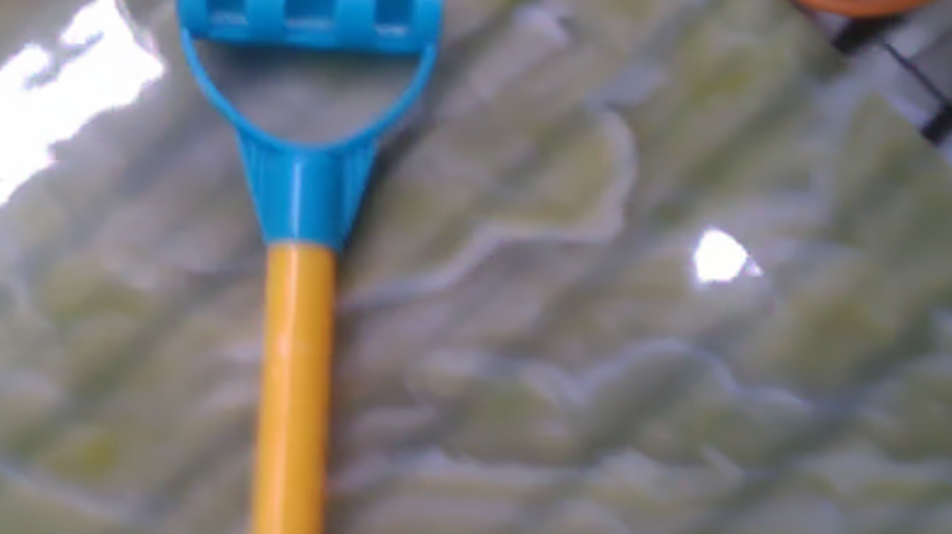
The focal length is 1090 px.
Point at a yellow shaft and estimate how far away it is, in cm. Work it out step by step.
Pixel: (297, 331)
Edge pixels: (259, 463), (324, 467)
Span in pixels = sqrt((324 - 259)^2 + (467 - 463)^2) = 65 px
Physical span ≈ 1.8 cm
Depth = focal length * physical span / span in pixels = 1090 * 1.8 / 65 = 30.2 cm
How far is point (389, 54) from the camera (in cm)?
33.8
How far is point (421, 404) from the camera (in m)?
0.33
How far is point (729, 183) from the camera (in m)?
0.34
